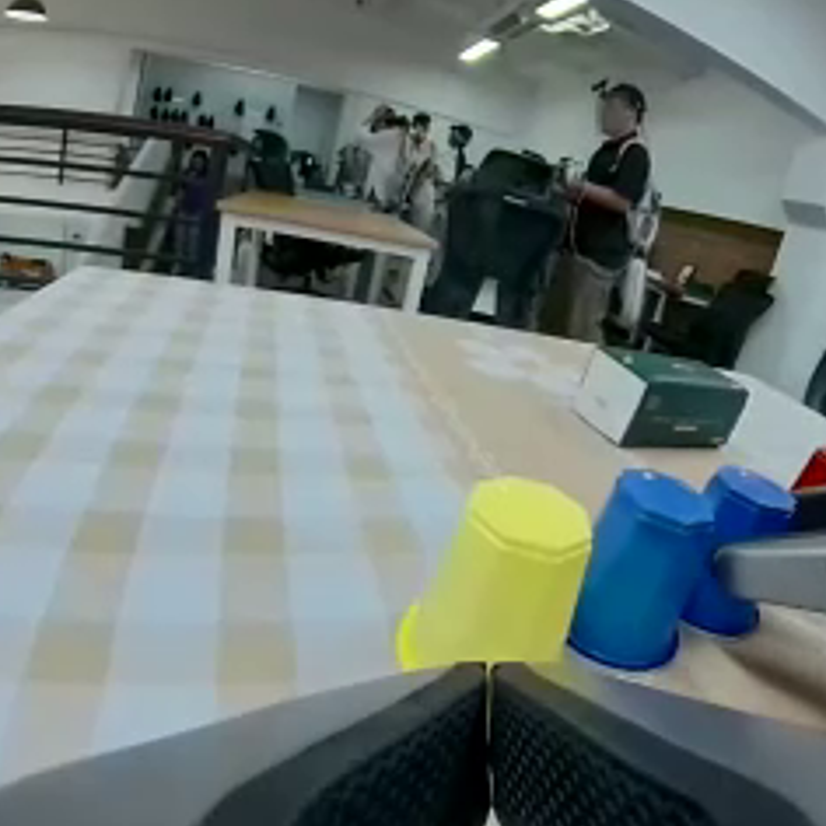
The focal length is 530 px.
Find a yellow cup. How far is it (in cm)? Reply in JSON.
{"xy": [502, 600], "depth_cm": 17.3}
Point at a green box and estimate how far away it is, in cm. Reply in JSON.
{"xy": [642, 400], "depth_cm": 45.5}
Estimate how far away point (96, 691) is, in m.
0.146
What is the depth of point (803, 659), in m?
0.254
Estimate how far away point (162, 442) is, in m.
0.295
